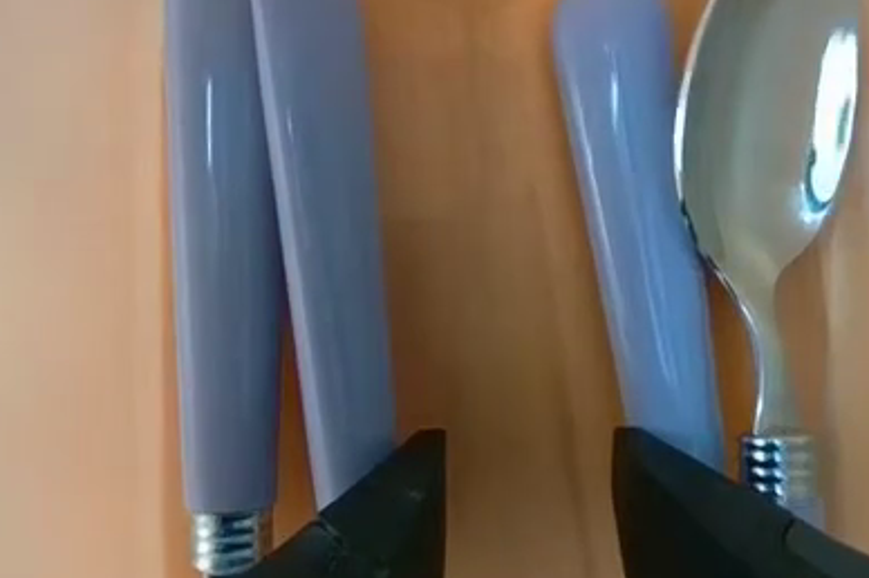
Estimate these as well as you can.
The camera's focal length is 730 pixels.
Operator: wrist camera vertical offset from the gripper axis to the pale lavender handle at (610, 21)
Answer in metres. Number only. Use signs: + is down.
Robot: -0.06
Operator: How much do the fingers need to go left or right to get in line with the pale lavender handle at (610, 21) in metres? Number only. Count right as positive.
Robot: 0.01
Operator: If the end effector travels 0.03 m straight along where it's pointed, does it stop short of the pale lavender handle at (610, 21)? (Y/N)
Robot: N
